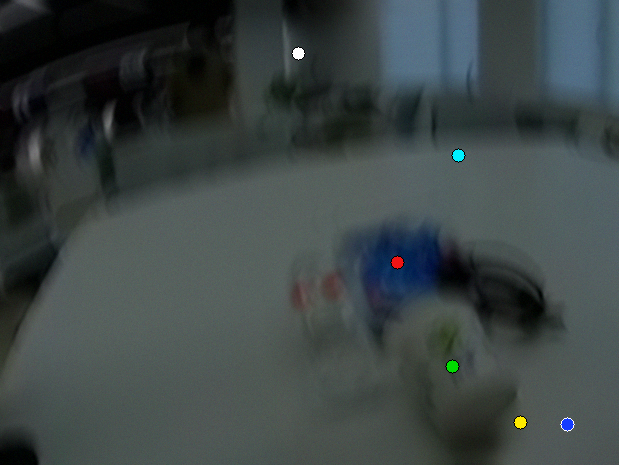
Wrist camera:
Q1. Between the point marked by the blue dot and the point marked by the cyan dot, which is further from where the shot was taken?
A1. I think the point marked by the cyan dot.

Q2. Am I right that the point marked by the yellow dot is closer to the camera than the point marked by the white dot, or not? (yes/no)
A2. Yes.

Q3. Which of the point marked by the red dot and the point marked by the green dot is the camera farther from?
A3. It would be the point marked by the red dot.

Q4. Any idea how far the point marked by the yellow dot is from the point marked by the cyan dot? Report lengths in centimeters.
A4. Looks like 95.8 centimetres.

